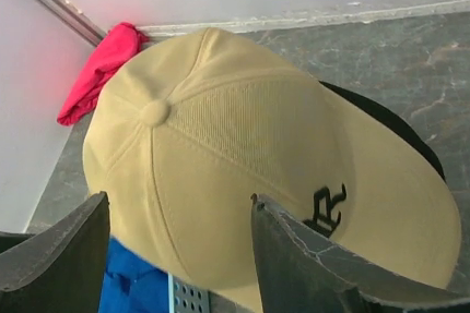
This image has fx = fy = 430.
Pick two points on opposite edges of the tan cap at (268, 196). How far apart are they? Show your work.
Physical size ≈ 16.2 cm
Edges: (212, 291), (332, 91)
Size in the image = sqrt((332 - 212)^2 + (291 - 91)^2) = 233 px
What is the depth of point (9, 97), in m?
0.807
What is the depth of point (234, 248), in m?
0.246
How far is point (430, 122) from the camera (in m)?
0.424
